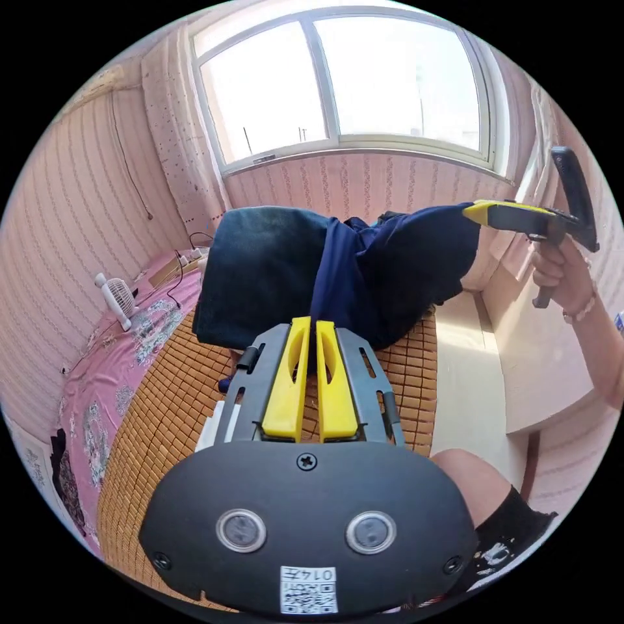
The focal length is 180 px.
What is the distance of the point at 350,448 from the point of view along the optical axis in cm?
4.9
